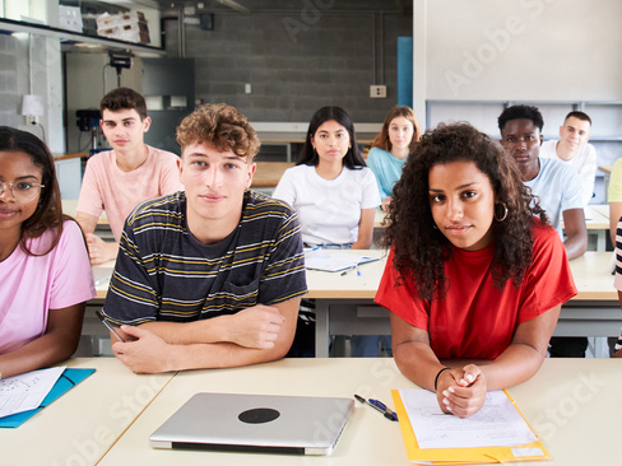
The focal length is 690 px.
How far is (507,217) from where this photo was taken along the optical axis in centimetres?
163

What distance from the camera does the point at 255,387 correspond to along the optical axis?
5.40ft

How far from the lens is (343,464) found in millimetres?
1270

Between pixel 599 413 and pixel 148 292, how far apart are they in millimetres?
1140

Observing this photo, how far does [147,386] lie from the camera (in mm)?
1688

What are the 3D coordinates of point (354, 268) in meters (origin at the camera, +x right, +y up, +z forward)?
(0.19, -0.14, 2.84)

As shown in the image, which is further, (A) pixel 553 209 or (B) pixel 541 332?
(A) pixel 553 209

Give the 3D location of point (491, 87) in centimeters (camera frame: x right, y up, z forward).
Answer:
(207, 168, 760)

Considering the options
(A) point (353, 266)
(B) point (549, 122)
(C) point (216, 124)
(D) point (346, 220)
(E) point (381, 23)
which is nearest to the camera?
(C) point (216, 124)

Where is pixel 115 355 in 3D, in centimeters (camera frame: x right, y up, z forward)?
(-48, -31, 188)

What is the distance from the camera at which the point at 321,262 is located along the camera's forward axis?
9.60 ft

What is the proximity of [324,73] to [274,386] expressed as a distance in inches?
345

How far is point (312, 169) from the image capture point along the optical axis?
3.59 metres

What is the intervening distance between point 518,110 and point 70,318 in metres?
2.19

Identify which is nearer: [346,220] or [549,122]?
[346,220]

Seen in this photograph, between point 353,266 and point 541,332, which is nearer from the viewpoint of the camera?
point 541,332

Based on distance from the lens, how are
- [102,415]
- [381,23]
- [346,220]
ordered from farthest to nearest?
[381,23], [346,220], [102,415]

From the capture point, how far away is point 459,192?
158 centimetres

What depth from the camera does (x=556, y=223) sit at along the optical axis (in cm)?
312

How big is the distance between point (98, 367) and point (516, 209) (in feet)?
3.57

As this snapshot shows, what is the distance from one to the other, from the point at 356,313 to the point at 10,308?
1180 mm

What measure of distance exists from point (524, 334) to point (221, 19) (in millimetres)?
9212

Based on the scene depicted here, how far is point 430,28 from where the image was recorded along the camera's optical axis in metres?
7.69
